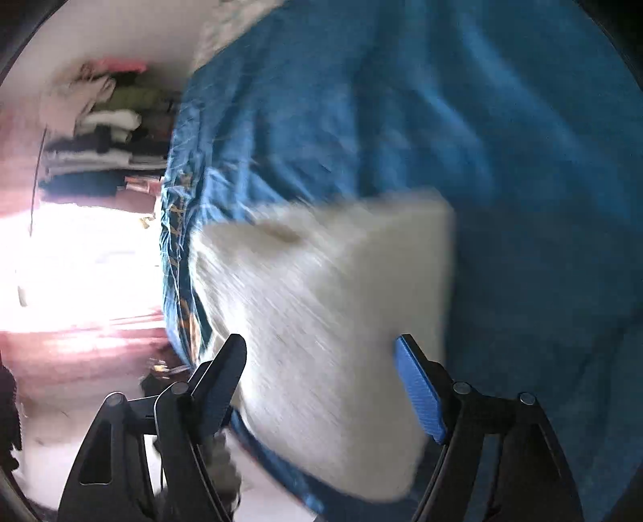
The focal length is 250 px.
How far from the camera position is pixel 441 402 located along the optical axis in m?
0.068

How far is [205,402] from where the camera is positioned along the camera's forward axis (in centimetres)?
7.0

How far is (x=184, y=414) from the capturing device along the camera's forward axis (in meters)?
0.062

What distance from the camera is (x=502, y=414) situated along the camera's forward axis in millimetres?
54

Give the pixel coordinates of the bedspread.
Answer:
(502, 161)

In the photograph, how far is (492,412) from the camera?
5.7cm

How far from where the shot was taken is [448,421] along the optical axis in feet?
0.197
